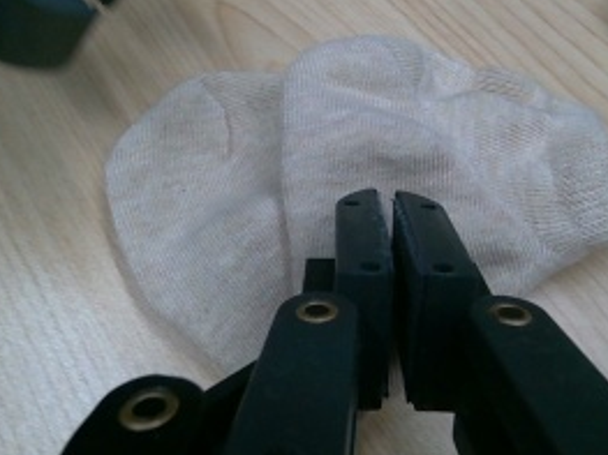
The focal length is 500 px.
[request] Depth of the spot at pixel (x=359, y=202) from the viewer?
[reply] 90mm.
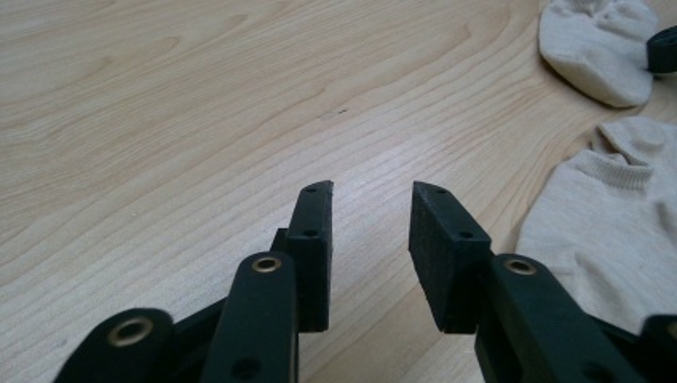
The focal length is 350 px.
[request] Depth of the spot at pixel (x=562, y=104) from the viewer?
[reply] 217mm.
